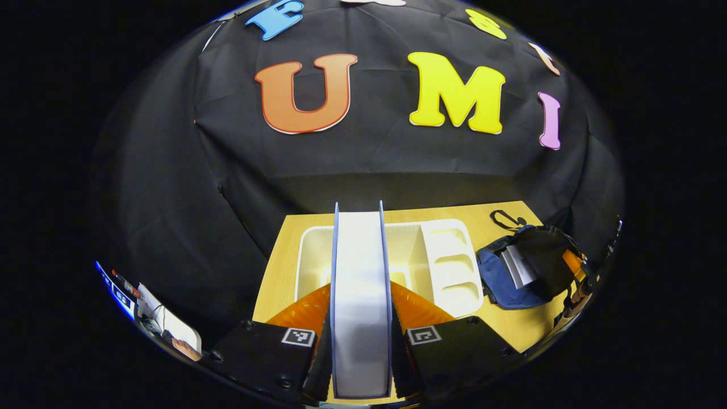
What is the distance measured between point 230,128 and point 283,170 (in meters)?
0.26

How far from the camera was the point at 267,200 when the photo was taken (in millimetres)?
621

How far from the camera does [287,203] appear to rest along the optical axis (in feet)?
2.07

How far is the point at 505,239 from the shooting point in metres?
0.44

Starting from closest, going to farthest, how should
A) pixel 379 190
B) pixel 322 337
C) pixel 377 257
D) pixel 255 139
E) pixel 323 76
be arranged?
pixel 322 337 → pixel 377 257 → pixel 323 76 → pixel 255 139 → pixel 379 190

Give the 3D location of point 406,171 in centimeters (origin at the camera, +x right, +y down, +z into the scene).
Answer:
(14.5, -12.9, 56.1)

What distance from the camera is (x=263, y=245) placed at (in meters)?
0.74

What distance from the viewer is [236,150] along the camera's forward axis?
18.18 inches

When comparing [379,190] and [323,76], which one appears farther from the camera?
[379,190]

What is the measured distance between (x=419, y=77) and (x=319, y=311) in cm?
59.2

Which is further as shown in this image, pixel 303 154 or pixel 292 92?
pixel 303 154

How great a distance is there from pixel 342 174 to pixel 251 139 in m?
0.33

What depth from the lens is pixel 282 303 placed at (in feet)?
1.20

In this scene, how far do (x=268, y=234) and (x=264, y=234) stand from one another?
0.02 metres

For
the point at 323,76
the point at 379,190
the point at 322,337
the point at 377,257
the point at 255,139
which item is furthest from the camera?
the point at 379,190

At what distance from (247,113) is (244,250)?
61.2 centimetres

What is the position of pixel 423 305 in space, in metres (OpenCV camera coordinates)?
(0.039, 0.071, 0.093)

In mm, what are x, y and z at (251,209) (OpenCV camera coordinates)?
(-447, 14, 626)

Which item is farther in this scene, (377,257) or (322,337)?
(377,257)

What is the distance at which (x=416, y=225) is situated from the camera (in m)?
0.36

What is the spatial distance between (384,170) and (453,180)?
0.870ft

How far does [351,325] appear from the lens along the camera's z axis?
86mm

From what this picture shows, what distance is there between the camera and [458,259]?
0.997ft
